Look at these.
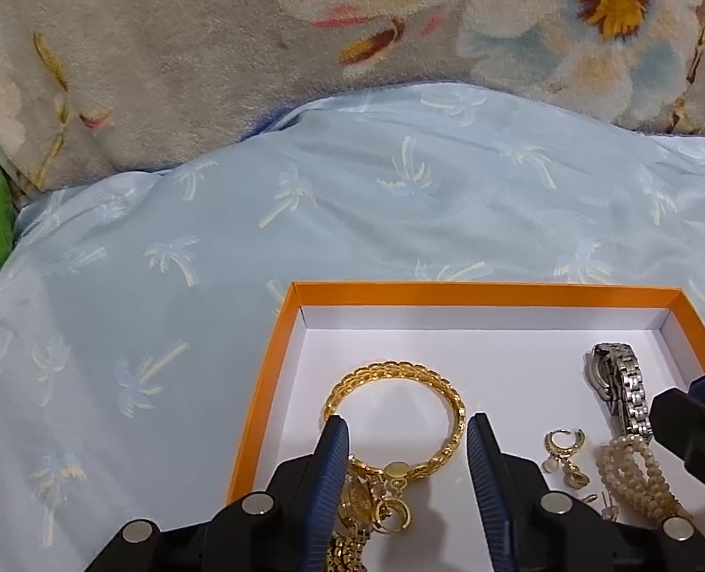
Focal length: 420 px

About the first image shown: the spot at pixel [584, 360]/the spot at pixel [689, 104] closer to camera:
spot at pixel [584, 360]
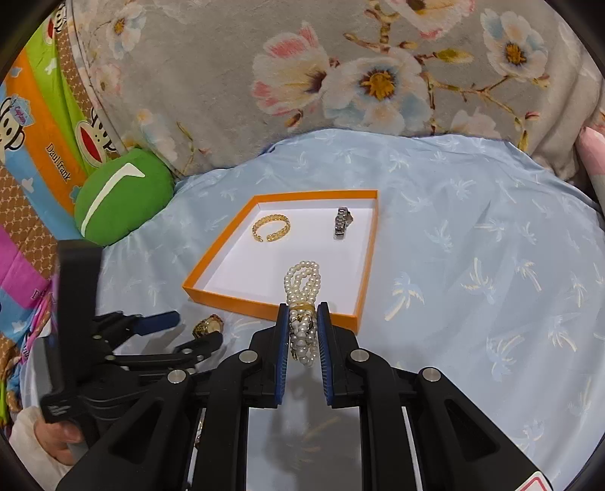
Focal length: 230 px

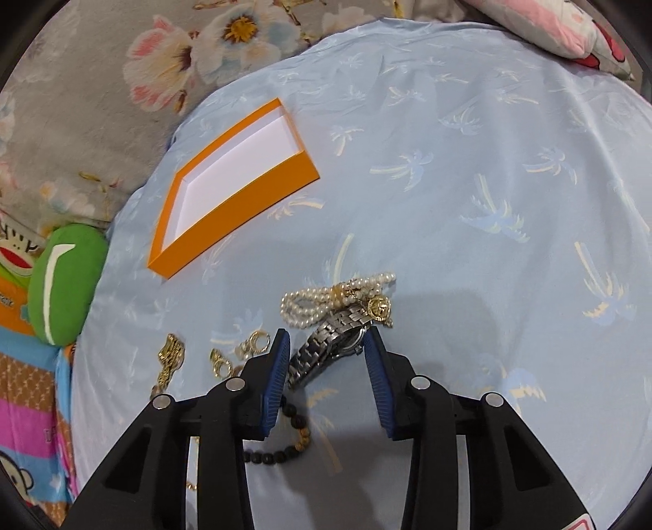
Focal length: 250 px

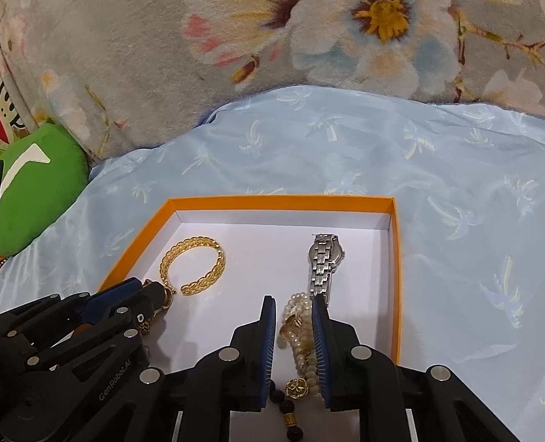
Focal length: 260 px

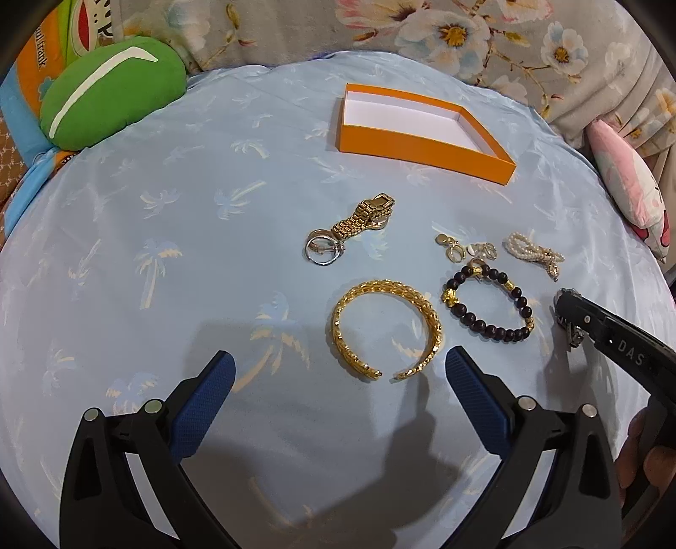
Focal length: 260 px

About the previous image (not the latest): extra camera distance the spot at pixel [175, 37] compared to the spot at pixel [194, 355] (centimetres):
13.8
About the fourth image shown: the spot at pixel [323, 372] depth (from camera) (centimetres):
7.1
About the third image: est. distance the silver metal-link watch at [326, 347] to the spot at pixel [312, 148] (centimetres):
20.8
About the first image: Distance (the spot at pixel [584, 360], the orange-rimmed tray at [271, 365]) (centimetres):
14.9
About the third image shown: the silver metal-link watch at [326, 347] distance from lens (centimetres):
11.9
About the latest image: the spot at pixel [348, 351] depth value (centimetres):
12.4
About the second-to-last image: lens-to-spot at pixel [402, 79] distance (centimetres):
27.5
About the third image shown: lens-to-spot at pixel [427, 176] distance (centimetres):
15.9
